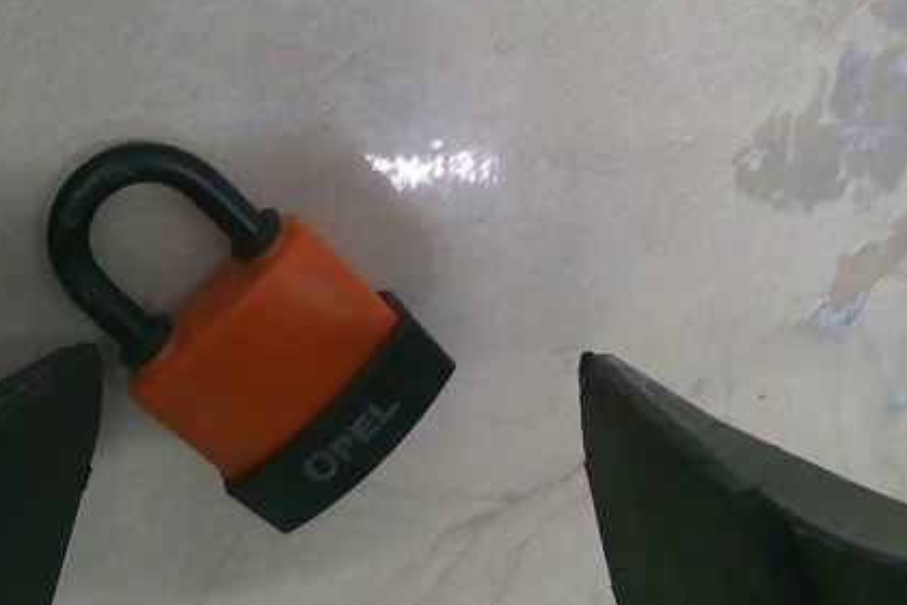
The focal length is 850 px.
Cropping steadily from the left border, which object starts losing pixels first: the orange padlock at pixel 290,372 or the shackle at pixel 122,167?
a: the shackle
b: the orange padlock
a
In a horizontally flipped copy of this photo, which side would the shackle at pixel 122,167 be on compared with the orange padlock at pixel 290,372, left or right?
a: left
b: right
b
